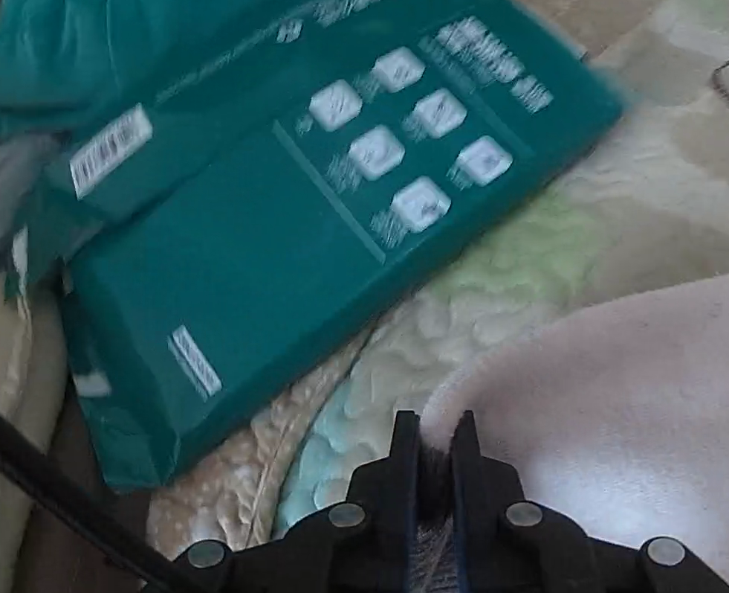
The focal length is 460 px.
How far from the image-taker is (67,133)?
278 mm

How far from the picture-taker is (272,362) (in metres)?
0.188

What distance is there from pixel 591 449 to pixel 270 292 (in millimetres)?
138

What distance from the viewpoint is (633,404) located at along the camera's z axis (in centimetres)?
11.8

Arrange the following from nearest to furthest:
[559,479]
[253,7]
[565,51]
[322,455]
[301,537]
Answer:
[301,537], [559,479], [322,455], [565,51], [253,7]

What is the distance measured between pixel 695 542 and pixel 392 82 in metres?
0.236

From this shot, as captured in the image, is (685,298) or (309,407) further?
(309,407)

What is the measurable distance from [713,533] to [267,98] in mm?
266

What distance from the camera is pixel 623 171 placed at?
0.709 ft

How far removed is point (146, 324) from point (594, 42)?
1.167 feet

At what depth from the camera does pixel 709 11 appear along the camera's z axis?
307 mm

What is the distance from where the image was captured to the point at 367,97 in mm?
213

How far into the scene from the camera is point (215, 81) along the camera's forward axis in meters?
0.225

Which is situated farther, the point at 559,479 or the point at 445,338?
the point at 445,338

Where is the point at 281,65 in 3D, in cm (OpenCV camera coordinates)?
(-4.9, -12.4, 22.3)

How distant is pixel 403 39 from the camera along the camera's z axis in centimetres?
22.2

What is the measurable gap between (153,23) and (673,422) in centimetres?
36.8

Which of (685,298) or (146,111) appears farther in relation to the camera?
(146,111)

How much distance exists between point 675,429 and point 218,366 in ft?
0.571

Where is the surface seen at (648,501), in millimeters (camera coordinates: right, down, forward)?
(83, 62, 108)

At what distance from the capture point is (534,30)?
0.226 metres

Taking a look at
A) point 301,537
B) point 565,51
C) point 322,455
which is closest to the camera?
point 301,537

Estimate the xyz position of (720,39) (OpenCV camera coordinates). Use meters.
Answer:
(0.328, -0.255, 0.286)
